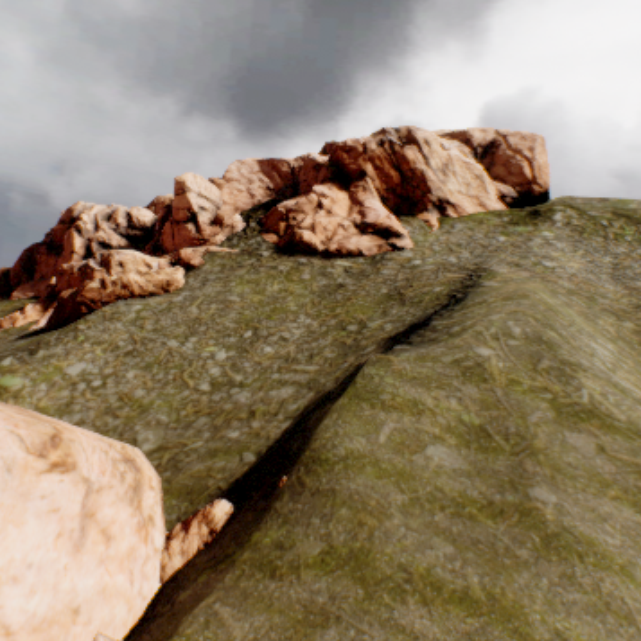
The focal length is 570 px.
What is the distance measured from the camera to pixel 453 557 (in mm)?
13618

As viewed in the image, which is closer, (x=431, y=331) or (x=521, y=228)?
(x=431, y=331)

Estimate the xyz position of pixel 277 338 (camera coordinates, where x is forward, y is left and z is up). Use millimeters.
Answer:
(38422, 2959, -986)

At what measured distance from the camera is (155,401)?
3202 cm

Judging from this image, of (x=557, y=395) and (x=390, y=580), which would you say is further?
(x=557, y=395)

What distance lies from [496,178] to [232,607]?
6139 cm

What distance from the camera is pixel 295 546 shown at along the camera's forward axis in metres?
14.3

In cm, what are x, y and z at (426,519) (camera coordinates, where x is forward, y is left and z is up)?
(1477, -247, -463)

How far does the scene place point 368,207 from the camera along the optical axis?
185ft

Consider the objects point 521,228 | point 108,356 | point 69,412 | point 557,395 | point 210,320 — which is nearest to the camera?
point 557,395

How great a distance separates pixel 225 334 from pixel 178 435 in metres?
11.8

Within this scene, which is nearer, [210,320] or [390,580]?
[390,580]

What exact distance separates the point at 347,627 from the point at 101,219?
63570 mm

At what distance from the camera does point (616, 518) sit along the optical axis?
1587 cm

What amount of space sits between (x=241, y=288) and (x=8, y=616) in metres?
36.2

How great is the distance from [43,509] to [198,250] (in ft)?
147

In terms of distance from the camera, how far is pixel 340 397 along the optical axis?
20.2m

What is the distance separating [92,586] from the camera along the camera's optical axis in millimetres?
13531

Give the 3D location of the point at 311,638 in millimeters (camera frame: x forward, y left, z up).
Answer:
(11493, 224, -5718)

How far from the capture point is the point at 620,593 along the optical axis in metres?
13.1

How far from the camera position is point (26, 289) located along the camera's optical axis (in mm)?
62789

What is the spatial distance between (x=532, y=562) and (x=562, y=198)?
194 ft

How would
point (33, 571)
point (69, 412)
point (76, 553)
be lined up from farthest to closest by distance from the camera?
point (69, 412), point (76, 553), point (33, 571)
